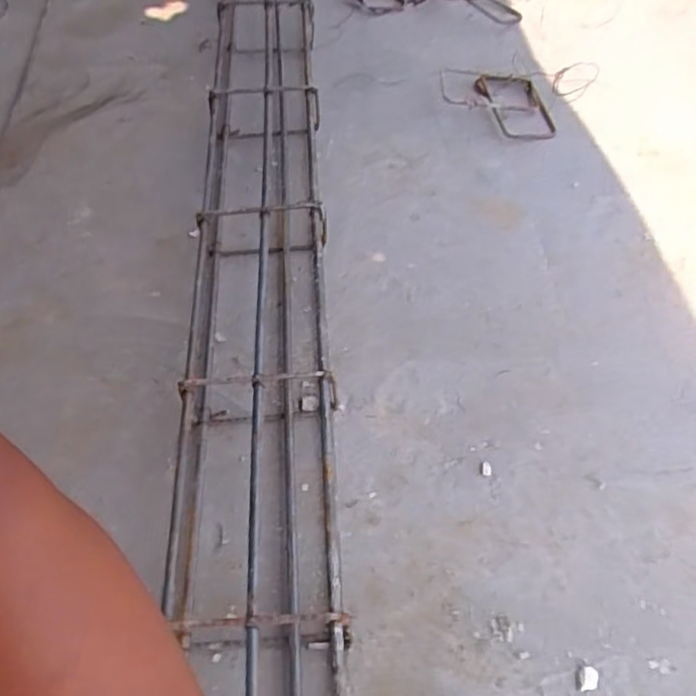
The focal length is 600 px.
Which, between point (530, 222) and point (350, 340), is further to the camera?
point (530, 222)

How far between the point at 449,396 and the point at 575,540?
0.187 meters

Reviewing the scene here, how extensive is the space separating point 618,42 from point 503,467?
0.795m

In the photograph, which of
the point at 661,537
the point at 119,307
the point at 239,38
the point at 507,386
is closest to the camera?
the point at 661,537

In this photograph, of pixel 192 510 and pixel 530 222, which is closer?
pixel 192 510

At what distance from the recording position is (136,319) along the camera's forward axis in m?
0.761

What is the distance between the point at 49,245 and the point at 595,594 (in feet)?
2.680

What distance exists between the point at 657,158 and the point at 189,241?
0.682 meters

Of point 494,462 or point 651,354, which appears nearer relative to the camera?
point 494,462

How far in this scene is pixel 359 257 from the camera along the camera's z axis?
2.591 ft

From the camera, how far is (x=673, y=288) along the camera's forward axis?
0.730m

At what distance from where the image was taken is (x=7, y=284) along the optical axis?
32.37 inches

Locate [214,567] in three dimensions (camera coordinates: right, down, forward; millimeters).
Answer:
(-129, 210, 580)

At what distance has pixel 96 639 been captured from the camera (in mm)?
232

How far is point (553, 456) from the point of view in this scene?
627mm

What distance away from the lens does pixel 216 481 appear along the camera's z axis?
2.086ft

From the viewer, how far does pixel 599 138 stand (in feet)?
2.920

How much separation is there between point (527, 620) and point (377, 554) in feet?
0.468

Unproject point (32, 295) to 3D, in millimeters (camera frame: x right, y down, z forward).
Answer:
(-431, -72, 809)

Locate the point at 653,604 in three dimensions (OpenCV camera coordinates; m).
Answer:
(0.272, 0.228, 0.546)

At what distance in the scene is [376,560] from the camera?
1.879 ft

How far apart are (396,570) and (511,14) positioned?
3.195ft

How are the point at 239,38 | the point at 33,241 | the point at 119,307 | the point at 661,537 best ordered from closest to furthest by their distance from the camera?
the point at 661,537, the point at 119,307, the point at 33,241, the point at 239,38
